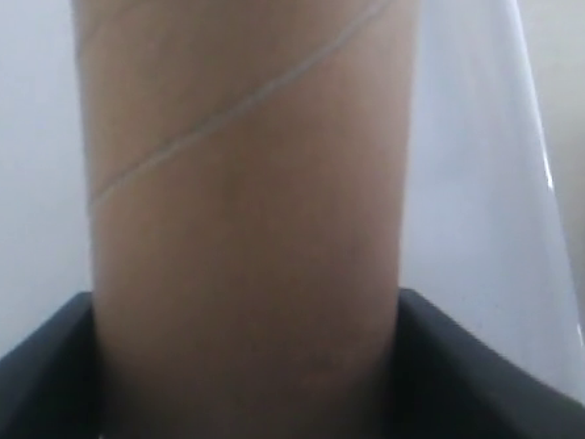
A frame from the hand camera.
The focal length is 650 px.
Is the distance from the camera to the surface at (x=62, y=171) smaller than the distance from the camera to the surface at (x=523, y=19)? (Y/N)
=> Y
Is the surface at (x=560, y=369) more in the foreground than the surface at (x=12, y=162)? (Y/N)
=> N
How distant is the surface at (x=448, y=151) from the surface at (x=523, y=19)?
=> I'd say 2 inches.
